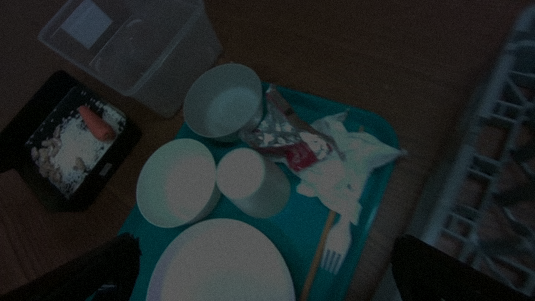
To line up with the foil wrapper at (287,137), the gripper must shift right.
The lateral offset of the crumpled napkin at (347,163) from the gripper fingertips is 0.09 m right.
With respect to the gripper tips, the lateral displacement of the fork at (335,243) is 0.08 m right.
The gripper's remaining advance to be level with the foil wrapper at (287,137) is 0.22 m.
